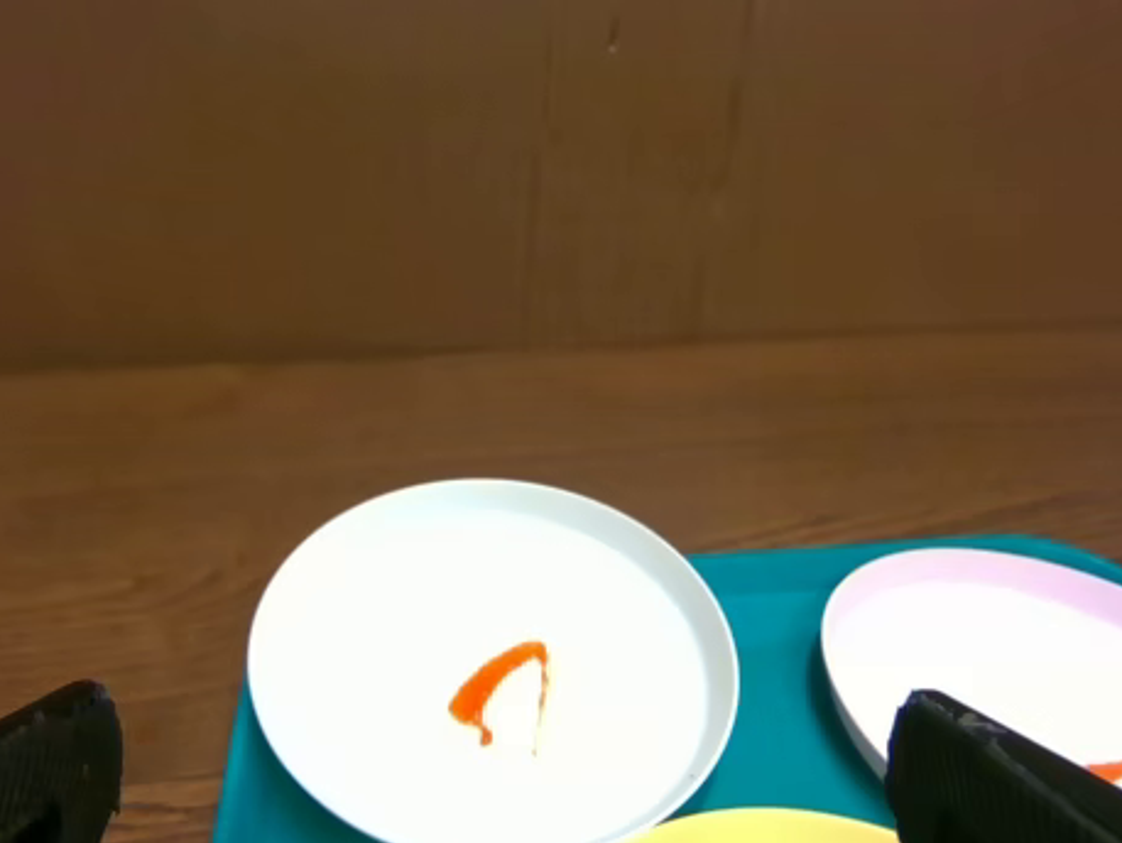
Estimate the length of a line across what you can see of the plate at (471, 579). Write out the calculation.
True size ≈ 18.1 cm
Edges: (248, 673), (736, 673)
Apparent size = 736 − 248 = 488 px
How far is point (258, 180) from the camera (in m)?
0.54
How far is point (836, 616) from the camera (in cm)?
33.8
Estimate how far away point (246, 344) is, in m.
0.60
